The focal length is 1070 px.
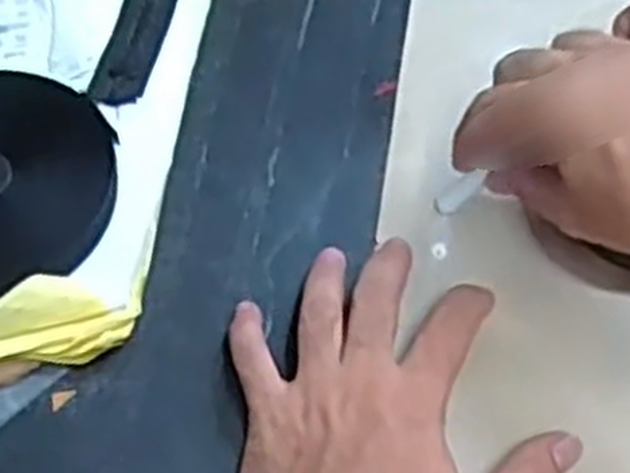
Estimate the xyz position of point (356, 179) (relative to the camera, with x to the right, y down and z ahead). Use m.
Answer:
(0.021, -0.031, 0.579)

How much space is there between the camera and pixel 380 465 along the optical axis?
0.452m

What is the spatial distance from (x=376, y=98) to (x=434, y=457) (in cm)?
22.6

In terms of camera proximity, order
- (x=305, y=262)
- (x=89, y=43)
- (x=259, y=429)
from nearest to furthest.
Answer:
(x=259, y=429) < (x=305, y=262) < (x=89, y=43)

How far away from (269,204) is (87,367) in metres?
0.132

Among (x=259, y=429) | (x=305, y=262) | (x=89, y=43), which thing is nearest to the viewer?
(x=259, y=429)

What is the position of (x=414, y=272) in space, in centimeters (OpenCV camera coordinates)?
(4.9, 1.8, 55.1)

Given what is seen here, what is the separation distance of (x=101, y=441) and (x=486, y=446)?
0.590ft

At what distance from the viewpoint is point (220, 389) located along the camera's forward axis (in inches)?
20.27

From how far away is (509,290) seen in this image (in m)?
0.544

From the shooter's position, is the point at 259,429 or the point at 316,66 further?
the point at 316,66

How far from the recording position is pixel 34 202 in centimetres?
54.6

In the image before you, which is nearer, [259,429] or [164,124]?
[259,429]

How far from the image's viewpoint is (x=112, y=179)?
0.563 metres

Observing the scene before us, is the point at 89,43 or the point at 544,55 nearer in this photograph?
the point at 544,55

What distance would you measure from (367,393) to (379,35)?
0.245 metres

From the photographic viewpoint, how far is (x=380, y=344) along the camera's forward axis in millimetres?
493

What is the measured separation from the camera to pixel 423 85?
2.004 ft

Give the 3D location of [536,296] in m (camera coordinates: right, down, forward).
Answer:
(0.107, 0.029, 0.542)

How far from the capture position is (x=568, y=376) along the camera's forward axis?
0.523m

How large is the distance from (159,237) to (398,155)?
137 millimetres

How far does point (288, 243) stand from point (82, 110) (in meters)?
0.133

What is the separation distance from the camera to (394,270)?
0.516m
